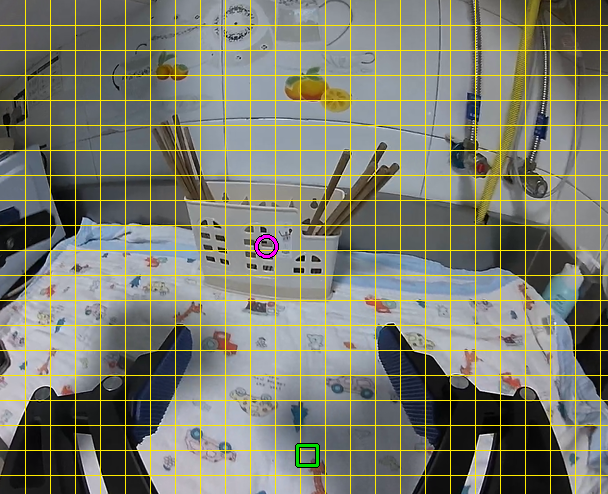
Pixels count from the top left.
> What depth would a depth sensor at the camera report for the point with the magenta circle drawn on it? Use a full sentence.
Relative to the camera, the point with the magenta circle drawn on it sits at a depth of 33.1cm.
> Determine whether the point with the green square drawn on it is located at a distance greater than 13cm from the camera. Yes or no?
yes
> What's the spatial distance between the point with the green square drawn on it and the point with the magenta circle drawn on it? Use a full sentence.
distance from the point with the green square drawn on it to the point with the magenta circle drawn on it is roughly 23.9cm
